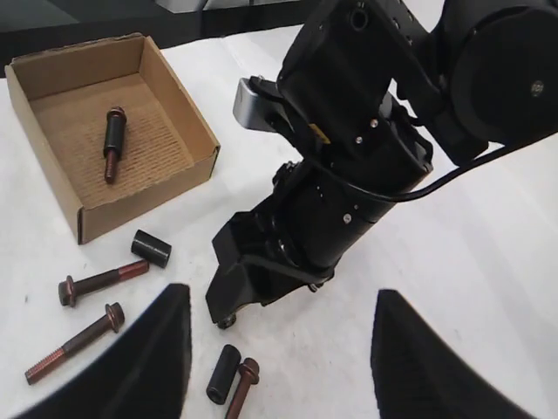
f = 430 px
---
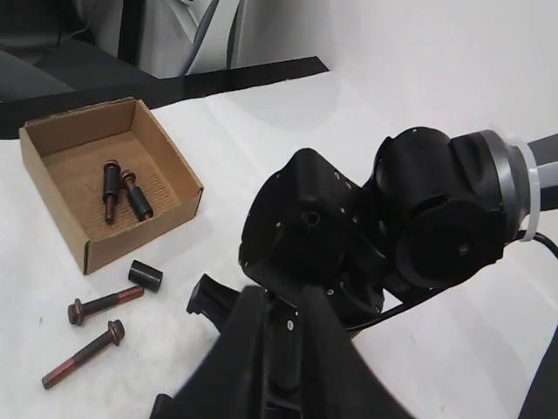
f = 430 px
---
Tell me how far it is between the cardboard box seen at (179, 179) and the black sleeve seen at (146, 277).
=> 0.132 m
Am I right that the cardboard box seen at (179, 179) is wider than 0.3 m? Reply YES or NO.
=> NO
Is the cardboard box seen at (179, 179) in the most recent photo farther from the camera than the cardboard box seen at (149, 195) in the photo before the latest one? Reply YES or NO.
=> YES
